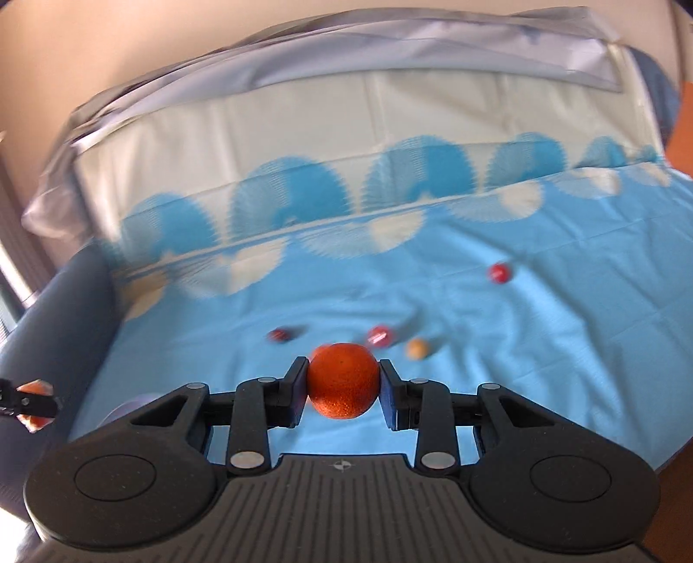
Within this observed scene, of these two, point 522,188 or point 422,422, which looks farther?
point 522,188

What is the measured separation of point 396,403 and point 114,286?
76.6cm

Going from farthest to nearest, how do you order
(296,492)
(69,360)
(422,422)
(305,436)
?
1. (69,360)
2. (305,436)
3. (422,422)
4. (296,492)

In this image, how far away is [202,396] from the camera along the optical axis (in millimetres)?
84

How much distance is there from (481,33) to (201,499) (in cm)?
84.6

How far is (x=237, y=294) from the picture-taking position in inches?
22.87

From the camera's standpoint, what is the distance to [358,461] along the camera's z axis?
5.8 cm

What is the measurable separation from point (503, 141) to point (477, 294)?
43.4 centimetres

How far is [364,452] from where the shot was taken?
11.96 inches

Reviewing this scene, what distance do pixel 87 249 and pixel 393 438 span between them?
0.791 m

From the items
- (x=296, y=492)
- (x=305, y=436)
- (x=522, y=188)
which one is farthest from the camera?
(x=522, y=188)

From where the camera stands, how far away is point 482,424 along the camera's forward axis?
0.079m

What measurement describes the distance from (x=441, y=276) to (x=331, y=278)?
7.21 inches

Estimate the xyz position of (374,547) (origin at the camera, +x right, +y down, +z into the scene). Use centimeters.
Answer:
(0.4, 3.8, 3.6)

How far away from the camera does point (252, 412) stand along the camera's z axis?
0.077 metres

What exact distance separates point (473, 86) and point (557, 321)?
543mm

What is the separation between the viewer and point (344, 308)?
0.488m

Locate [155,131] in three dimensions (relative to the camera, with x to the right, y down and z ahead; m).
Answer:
(-0.407, -0.345, 0.554)

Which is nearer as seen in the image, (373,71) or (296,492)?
(296,492)

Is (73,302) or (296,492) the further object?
(73,302)

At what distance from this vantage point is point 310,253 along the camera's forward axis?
63.2 cm

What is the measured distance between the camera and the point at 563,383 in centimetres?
29.7

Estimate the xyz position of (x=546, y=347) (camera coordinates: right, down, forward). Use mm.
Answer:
(251, 71, 343)
